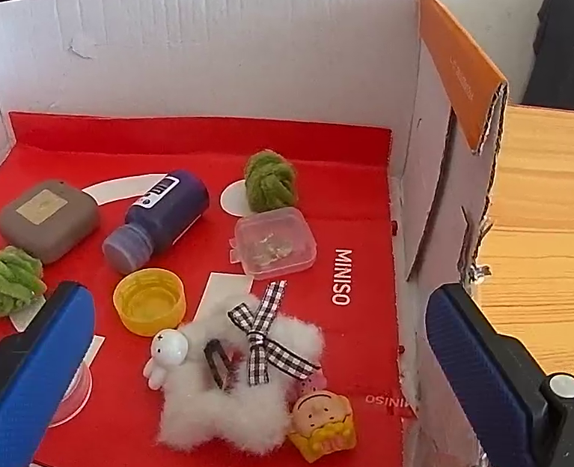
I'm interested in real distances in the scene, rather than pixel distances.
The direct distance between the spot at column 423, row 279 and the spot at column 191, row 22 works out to 17.7 centimetres.
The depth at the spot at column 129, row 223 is 20.4 centimetres.
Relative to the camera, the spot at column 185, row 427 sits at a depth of 13.8 centimetres.
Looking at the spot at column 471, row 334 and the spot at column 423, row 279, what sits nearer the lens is the spot at column 471, row 334.
